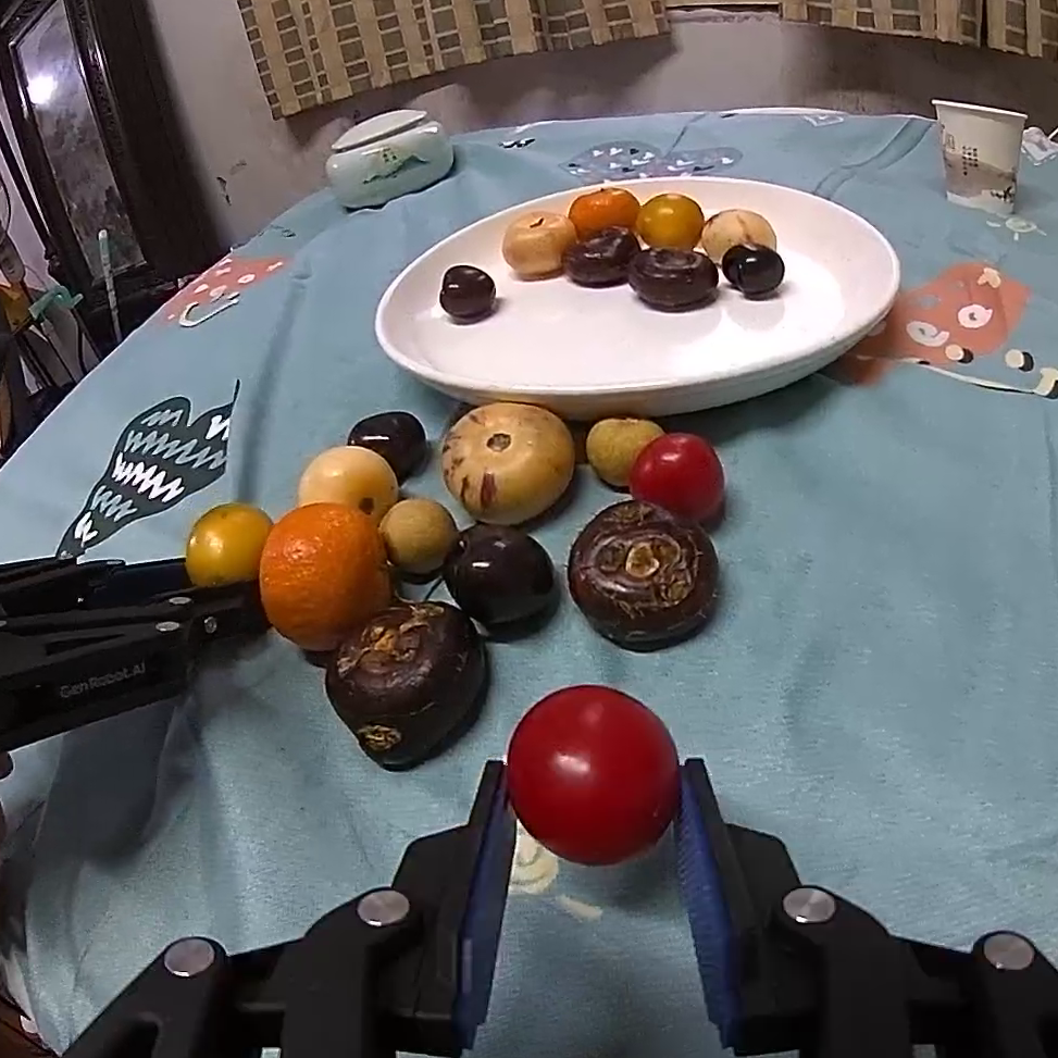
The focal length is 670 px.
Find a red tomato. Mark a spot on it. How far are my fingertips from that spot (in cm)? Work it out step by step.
Where the fingertips would meet: pixel (605, 795), depth ≈ 12.9 cm
Red tomato: pixel (592, 775), depth ≈ 10.6 cm
Ahead = object depth - fingertip depth = 10.6 - 12.9 = -2.3 cm
Right of the fingertips ≈ -0.2 cm
Down from the fingertips ≈ -1.0 cm
Straight-line distance = √(ahead² + right² + down²) = √((-2.3)² + (-0.2)² + (-1.0)²) = 2.5 cm
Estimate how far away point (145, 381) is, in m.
0.402
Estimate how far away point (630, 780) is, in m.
0.106
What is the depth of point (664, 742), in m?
0.114
